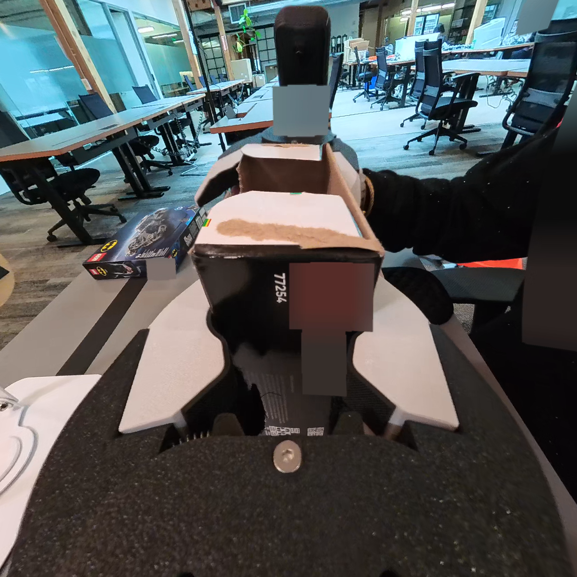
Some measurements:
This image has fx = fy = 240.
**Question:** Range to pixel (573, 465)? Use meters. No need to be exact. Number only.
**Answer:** 0.2

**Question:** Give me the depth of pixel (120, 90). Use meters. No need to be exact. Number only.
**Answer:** 4.5

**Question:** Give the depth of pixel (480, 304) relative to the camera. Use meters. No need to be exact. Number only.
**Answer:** 0.4

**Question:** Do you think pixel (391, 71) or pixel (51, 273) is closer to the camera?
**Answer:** pixel (51, 273)

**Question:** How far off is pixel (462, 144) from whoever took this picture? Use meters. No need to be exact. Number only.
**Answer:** 2.9

